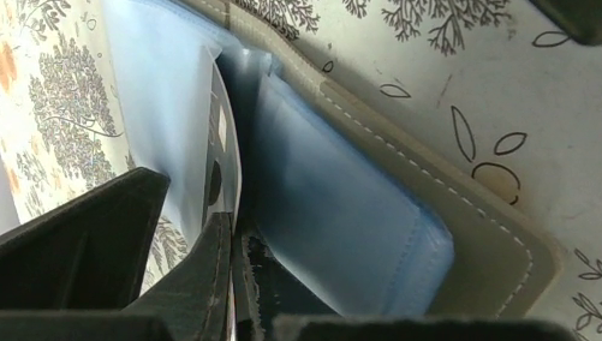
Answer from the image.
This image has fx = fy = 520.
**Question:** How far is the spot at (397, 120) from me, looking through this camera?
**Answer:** about 11.5 centimetres

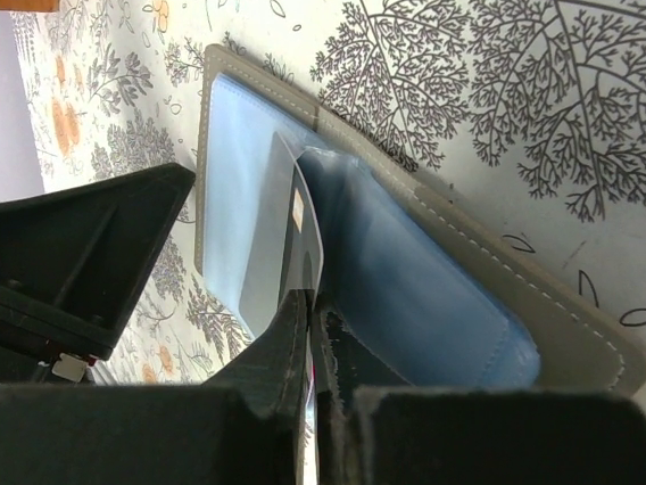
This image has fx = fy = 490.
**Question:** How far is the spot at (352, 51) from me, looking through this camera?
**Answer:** about 13.0 centimetres

